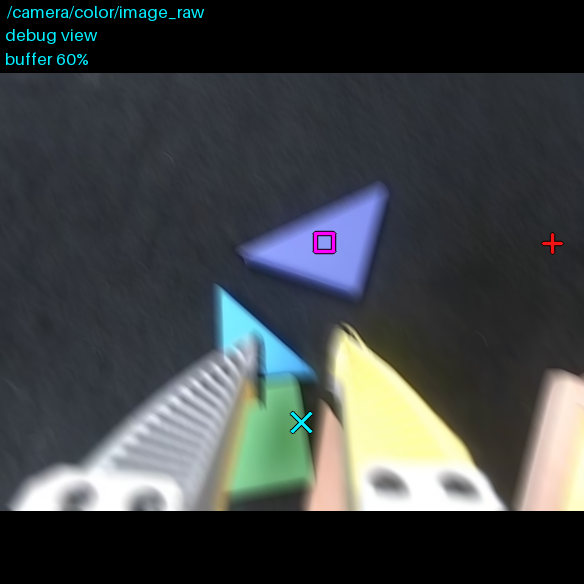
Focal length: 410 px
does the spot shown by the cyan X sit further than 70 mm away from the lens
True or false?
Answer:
True.
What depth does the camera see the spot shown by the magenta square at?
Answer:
The camera is 163 mm from the spot shown by the magenta square.
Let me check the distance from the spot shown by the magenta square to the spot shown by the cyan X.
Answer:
About 68 mm.
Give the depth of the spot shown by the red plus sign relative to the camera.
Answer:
I'd say 179 mm.
